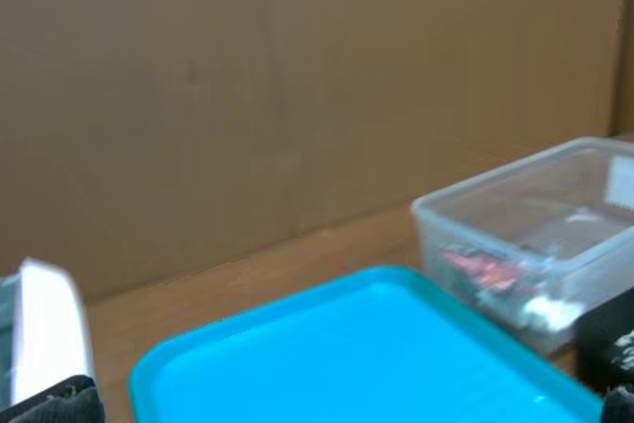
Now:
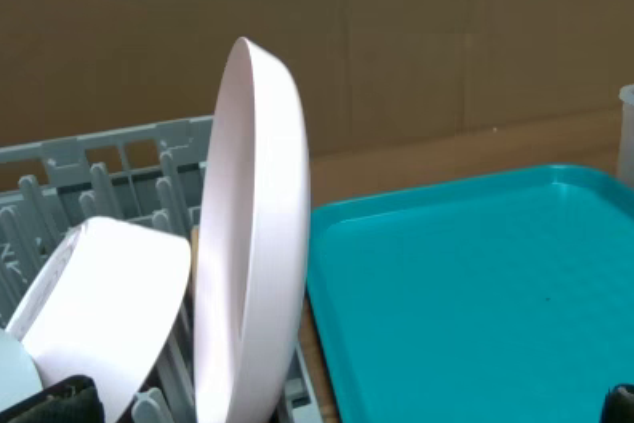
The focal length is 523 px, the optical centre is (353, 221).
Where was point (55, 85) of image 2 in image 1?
out of view
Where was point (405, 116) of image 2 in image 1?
[238, 231]
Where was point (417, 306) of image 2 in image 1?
out of view
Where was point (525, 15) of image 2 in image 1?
[334, 130]
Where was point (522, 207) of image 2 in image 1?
[347, 314]
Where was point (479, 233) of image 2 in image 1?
[309, 348]
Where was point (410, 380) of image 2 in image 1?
out of view
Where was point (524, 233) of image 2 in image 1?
[349, 341]
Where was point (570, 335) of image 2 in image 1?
out of view
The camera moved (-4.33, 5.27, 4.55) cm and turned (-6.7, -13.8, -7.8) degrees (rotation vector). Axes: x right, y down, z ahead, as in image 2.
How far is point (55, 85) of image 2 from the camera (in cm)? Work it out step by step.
In image 1: out of view, so can't triangulate
Depth ≈ 51.3 cm
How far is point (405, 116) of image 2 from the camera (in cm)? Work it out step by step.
In image 1: (238, 231)
Lens distortion: small
With the camera's turn undone = (238, 231) rotated by (6.7, 13.8, 7.8) degrees = (369, 163)
Parallax in y = 163 - 116 = 47 px
Pixels from centre = 163 - 221 = -58 px
Depth = (focal length · move down - pixels from centre · move ahead) / parallax = (523 · 5.27 - (-58) · 4.55) / 47 = (2756.21 - (-263.9)) / 47 = 3020.11 / 47 = 64.3 cm
